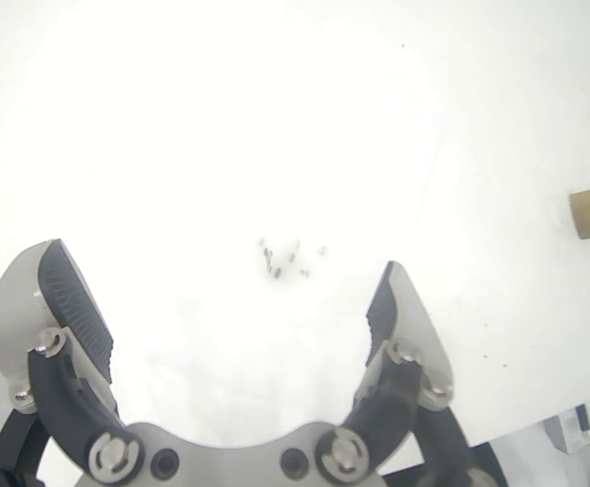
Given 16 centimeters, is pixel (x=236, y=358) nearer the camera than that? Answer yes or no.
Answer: No
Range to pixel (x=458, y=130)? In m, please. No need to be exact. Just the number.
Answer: 0.32
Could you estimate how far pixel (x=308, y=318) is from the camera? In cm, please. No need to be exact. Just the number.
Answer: 29
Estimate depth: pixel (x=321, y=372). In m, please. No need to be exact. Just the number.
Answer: 0.28
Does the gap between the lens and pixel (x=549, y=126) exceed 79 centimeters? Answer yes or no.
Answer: No
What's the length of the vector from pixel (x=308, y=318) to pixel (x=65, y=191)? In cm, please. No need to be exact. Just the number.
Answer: 27
